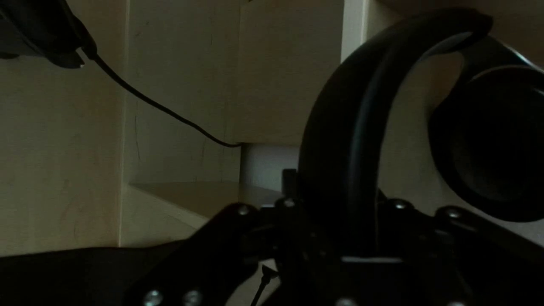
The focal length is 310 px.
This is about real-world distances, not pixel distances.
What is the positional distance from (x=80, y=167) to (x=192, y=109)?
219mm

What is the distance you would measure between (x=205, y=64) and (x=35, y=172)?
0.343m

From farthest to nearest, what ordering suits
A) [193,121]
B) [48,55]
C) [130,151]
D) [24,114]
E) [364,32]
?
[193,121], [130,151], [24,114], [48,55], [364,32]

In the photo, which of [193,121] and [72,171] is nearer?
[72,171]

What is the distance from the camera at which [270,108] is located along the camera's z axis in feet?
1.982

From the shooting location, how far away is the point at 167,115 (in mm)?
588

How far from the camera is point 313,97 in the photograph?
0.530m

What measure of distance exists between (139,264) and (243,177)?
10.54 inches

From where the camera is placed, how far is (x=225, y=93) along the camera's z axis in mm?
662

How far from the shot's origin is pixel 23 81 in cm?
46.5

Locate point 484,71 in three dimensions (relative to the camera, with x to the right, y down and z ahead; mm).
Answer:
(129, -51, 191)

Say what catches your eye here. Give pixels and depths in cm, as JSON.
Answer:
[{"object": "headband", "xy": [340, 128], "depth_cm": 12.2}]

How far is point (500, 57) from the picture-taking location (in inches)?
7.04

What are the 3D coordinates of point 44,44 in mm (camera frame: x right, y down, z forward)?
(-189, -92, 260)

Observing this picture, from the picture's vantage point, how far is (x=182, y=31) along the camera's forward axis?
0.594 meters

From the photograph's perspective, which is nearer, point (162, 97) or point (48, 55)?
point (48, 55)

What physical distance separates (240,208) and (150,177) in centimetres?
50.2

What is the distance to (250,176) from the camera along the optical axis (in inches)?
27.14
